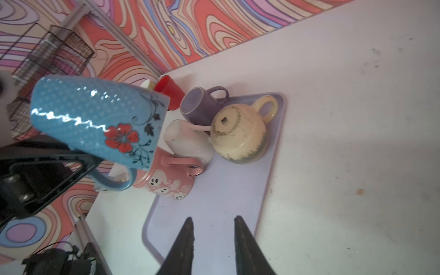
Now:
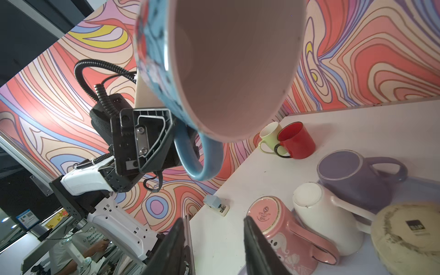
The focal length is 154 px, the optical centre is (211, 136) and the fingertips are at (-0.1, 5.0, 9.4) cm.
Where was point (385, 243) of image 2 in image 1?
[214, 139]
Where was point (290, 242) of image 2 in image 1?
[168, 173]
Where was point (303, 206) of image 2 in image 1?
[170, 140]
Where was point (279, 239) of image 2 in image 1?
[159, 175]
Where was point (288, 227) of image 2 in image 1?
[163, 163]
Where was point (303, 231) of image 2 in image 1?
[175, 159]
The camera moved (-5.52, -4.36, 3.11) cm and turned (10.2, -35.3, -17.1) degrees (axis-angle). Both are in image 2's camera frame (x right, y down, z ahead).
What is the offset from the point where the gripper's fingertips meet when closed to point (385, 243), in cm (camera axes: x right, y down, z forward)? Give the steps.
Same point in image 1: (214, 139)
Lens distortion: small
Without the rotation = (214, 139) rotated by (-10.2, 35.3, 17.1) degrees = (318, 190)
Shift in x = 318 - 385 = -67 px
Pixels from centre = 318 - 211 = 107 px
Depth = (focal length · move right - pixels from centre · move ahead) / shift = (154 · (-5.52) - 107 · 3.11) / (-67) = (-850.08 - 332.77) / (-67) = -1182.85 / (-67) = 17.7 cm
Right of the camera ≈ 20.0 cm
Down from the camera ≈ 11.5 cm
Offset = (right, down, depth) - fingertips = (20.0, 11.5, 17.7) - (-0.1, 5.0, 9.4) = (20.1, 6.5, 8.3) cm
Is that point where the fingertips would close? no
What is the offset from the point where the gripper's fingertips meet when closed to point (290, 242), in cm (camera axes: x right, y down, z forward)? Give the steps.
Same point in image 1: (168, 173)
Lens distortion: small
Without the rotation = (168, 173) rotated by (-10.2, 35.3, 17.1) degrees = (251, 203)
Shift in x = 251 - 290 = -39 px
Pixels from centre = 251 - 211 = 40 px
Depth = (focal length · move right - pixels from centre · move ahead) / shift = (154 · (-5.52) - 40 · 3.11) / (-39) = (-850.08 - 124.4) / (-39) = -974.48 / (-39) = 25.0 cm
Right of the camera ≈ 12.9 cm
Down from the camera ≈ 16.1 cm
Offset = (right, down, depth) - fingertips = (12.9, 16.1, 25.0) - (-0.1, 5.0, 9.4) = (13.0, 11.1, 15.6) cm
Is that point where the fingertips would close? no
